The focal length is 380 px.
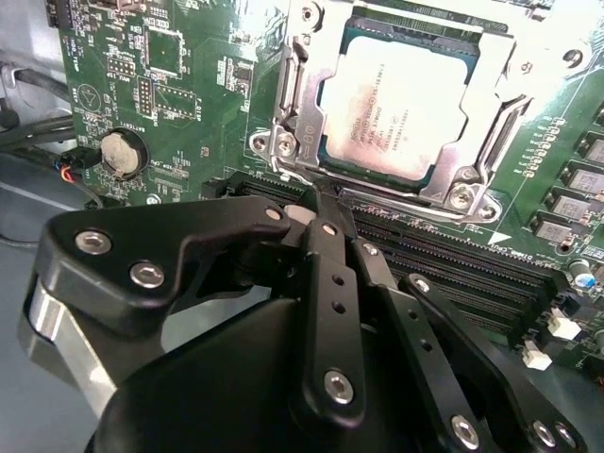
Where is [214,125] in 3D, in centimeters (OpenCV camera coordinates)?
(-3.6, -4.2, 15.8)

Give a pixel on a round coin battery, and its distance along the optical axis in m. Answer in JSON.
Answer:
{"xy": [122, 151], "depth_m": 0.172}

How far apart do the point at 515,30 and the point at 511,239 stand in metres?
0.07

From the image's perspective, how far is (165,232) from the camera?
8.2 centimetres

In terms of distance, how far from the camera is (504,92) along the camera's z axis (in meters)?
0.12

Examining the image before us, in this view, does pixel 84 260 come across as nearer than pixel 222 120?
Yes

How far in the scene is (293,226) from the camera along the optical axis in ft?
0.38

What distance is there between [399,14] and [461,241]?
0.09m

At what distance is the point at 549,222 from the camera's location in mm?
132

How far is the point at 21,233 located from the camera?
0.18 meters

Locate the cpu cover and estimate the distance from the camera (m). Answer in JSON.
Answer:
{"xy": [294, 105], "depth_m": 0.137}

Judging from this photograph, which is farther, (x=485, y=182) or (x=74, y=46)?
(x=74, y=46)

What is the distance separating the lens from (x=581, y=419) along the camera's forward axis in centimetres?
15.0

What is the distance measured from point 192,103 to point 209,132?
14 millimetres

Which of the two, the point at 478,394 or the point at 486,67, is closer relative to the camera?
the point at 478,394

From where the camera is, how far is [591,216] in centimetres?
13.3

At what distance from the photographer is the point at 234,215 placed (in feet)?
0.33

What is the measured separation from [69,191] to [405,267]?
0.19 meters

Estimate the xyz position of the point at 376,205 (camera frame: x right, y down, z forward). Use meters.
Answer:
(0.031, -0.008, 0.155)
